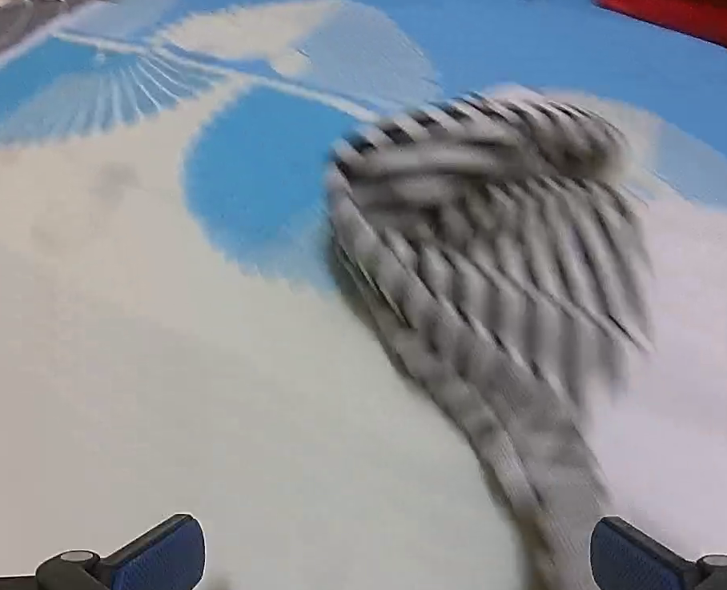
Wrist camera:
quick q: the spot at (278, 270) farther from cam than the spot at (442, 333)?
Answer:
yes
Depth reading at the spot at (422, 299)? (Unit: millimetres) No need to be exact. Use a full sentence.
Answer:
The camera's distance to the spot at (422, 299) comes out to 243 millimetres.
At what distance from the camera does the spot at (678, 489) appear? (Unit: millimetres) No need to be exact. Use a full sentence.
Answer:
In camera coordinates, the spot at (678, 489) has a depth of 211 millimetres.
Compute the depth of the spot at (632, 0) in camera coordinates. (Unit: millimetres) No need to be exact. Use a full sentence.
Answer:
The estimated depth of the spot at (632, 0) from the camera is 600 millimetres.
